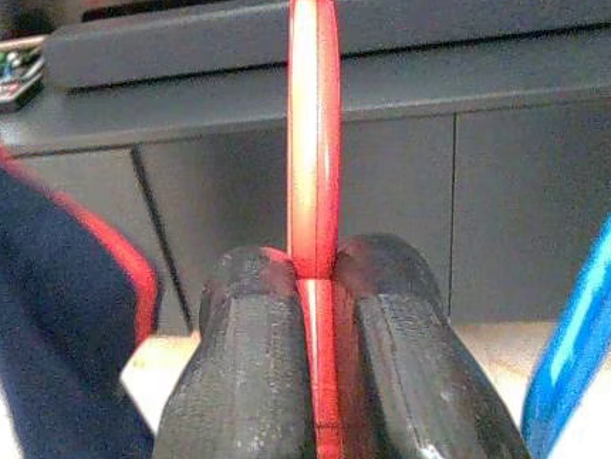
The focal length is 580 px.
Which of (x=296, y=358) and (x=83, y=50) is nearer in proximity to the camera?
(x=296, y=358)

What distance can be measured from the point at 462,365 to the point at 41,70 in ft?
3.006

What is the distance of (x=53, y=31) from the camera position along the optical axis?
86.6 cm

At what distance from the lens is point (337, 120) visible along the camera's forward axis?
10.3 centimetres

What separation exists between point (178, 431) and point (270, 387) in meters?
0.011

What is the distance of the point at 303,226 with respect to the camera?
10.2 centimetres

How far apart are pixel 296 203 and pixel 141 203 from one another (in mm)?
616

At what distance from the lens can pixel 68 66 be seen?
79.5 centimetres

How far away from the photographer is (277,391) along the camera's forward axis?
2.41 inches

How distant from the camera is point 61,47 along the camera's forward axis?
78.3cm

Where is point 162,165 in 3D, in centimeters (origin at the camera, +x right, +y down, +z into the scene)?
(-16.6, -7.4, 65.8)

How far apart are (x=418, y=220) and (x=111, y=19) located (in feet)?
1.757

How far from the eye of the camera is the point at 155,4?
83.2cm

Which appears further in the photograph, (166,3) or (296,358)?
(166,3)

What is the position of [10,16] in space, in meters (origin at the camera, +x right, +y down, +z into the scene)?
(-0.454, -0.329, 0.857)

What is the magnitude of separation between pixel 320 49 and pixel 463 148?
0.529 meters

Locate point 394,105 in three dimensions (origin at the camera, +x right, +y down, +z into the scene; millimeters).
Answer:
(90, -126, 592)

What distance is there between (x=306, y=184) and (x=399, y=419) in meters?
0.052

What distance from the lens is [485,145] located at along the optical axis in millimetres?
599

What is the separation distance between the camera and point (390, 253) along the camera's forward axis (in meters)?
0.091
